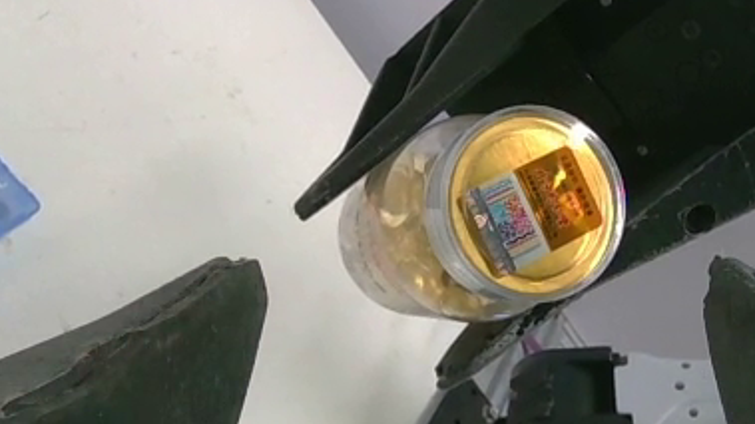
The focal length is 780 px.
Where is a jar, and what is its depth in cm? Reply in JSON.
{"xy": [493, 217], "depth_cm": 15.3}
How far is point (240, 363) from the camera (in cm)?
13.8
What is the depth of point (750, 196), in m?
0.208
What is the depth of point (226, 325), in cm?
13.0
